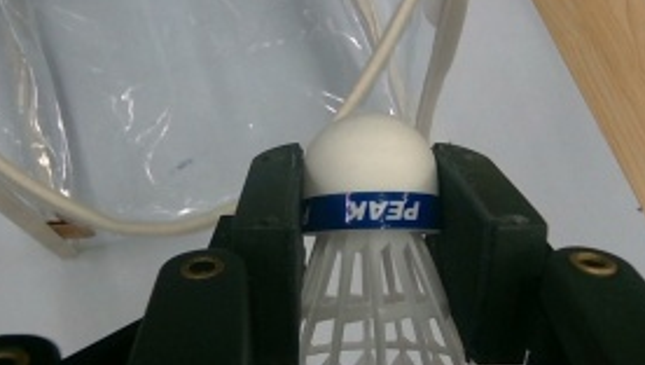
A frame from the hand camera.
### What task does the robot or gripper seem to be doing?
It seems to be picking up or holding a white shuttlecock.

### In terms of depth, which comes first from the camera: pixel (251,272) or pixel (361,167)?
pixel (251,272)

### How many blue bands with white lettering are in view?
There is one blue band with white lettering.

### Could you check which is nearer to the camera, pixel (283,326) or pixel (622,211)?
pixel (283,326)

### does pixel (29,324) sit further than 68 centimetres away from the lens
no

### What's farther from the viewpoint: pixel (155,148) or the shuttlecock at pixel (372,169)?
pixel (155,148)

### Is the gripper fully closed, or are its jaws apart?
The jaws are apart, with an object between them.

